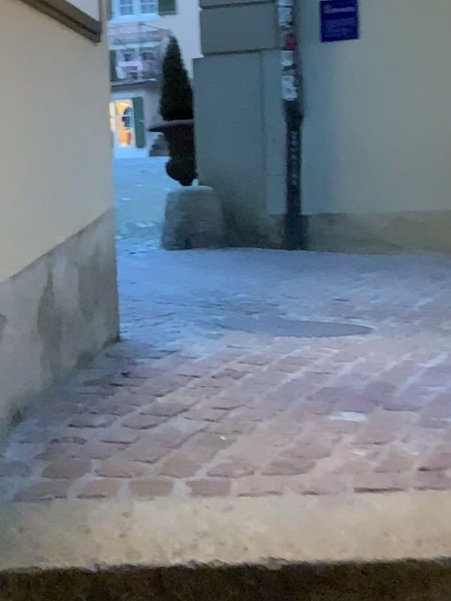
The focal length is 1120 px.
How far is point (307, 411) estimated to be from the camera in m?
2.73

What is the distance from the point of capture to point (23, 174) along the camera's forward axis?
2847 mm

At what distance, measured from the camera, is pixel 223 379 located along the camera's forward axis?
3.09m

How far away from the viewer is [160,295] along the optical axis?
4.69 metres

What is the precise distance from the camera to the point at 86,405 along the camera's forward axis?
285 cm

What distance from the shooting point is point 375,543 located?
1.88 meters

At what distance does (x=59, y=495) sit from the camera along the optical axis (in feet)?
7.21

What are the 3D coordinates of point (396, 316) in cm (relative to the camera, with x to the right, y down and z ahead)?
(67, 6, 431)

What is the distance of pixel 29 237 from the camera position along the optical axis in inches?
113

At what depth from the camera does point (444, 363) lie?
3260 millimetres
